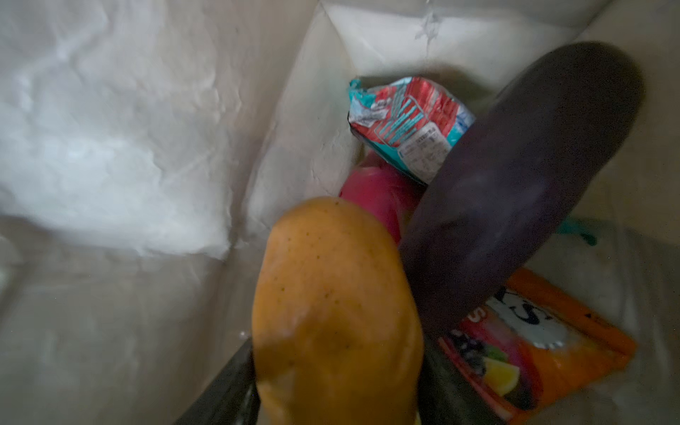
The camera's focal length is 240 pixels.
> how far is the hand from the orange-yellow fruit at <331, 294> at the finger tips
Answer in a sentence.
The separation between the fingertips and the orange-yellow fruit at <331, 294> measures 0.037 m.
